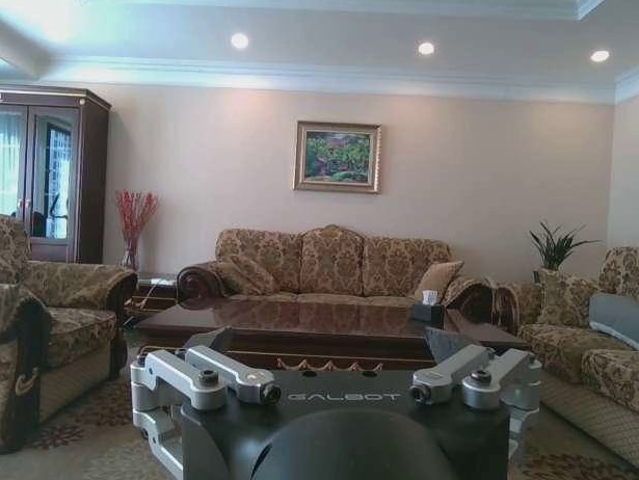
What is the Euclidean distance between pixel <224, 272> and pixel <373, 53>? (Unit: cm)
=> I'd say 226.4 centimetres.
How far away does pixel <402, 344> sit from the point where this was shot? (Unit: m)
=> Roughly 1.730 metres from the viewpoint.
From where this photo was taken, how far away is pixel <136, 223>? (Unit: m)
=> The camera is 3.645 metres from pixel <136, 223>.
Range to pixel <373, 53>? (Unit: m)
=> Estimated at 3.536 metres.
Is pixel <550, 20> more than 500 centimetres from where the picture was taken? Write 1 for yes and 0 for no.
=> 0
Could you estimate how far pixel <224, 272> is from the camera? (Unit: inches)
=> 117.6 inches or so.
